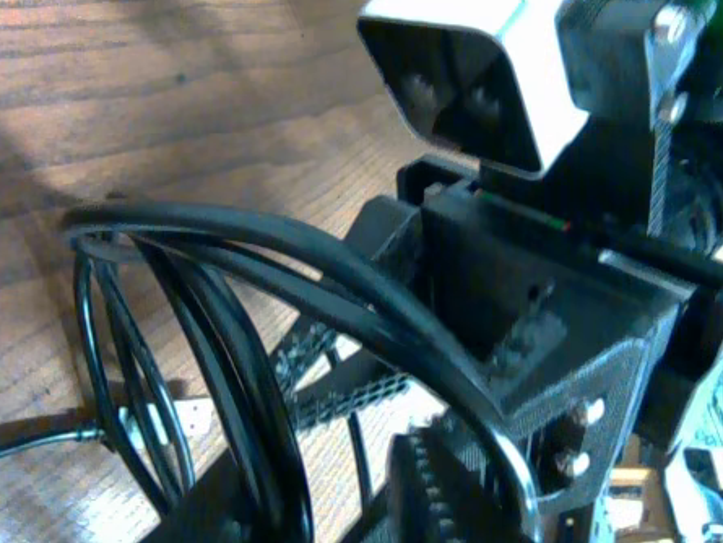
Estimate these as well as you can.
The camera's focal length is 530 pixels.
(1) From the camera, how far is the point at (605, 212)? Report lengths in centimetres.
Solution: 13.3 cm
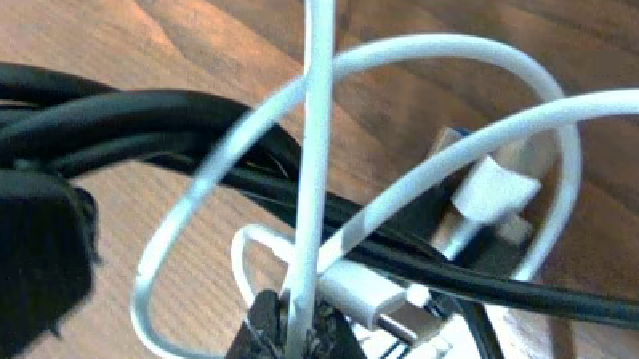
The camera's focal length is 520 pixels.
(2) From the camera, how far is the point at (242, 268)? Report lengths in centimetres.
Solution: 15.9 cm
